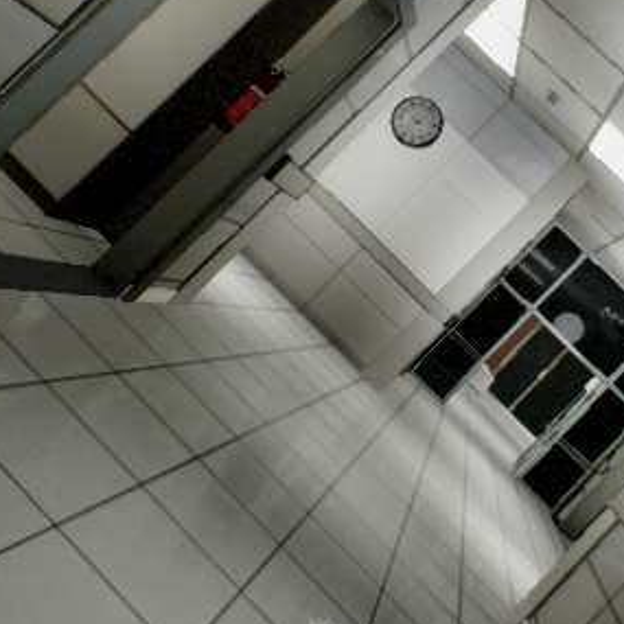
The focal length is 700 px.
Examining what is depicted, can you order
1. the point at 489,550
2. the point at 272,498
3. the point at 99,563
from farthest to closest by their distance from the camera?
the point at 489,550 → the point at 272,498 → the point at 99,563

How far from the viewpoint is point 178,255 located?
13.2 ft

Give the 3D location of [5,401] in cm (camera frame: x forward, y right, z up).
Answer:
(249, -91, -26)

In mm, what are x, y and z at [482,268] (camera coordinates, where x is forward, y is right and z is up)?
(7338, 1867, 482)

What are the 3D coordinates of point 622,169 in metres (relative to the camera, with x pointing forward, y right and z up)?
(6.19, 2.99, 1.37)

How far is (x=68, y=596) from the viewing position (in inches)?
78.9

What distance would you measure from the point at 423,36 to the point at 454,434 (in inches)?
248

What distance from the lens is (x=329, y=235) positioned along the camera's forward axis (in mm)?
7754

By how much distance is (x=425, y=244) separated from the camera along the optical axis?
7.51 meters

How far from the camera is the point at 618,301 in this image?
10086mm

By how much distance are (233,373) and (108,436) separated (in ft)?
5.43

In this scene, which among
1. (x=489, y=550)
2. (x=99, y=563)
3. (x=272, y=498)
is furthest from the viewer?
(x=489, y=550)

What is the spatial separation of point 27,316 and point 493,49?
5.16 metres

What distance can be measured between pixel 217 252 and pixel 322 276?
3371 mm

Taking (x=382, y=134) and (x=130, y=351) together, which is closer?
(x=130, y=351)

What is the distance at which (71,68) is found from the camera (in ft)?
7.44

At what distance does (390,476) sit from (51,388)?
3.02 metres

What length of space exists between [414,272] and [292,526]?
4613 mm

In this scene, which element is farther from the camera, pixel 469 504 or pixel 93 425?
pixel 469 504

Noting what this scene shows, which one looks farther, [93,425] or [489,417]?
[489,417]

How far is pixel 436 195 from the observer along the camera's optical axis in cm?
749

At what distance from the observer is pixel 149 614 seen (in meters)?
2.17

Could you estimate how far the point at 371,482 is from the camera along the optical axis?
4722 millimetres
